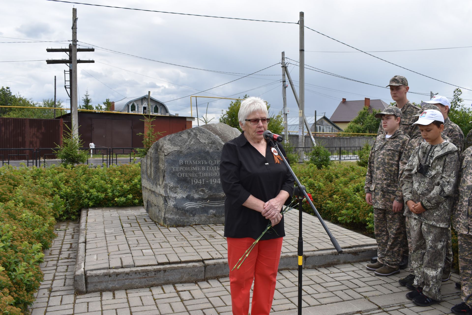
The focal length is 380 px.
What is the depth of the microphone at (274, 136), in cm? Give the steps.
Opposite edges: (263, 132), (282, 141)
Real size across the view ≈ 16.3 cm
Size in pixels = √((282 − 263)² + (141 − 132)²) = 21 px
Depth = focal length × real size ÷ size in pixels = 380 × 16.3 ÷ 21 = 295.0 cm
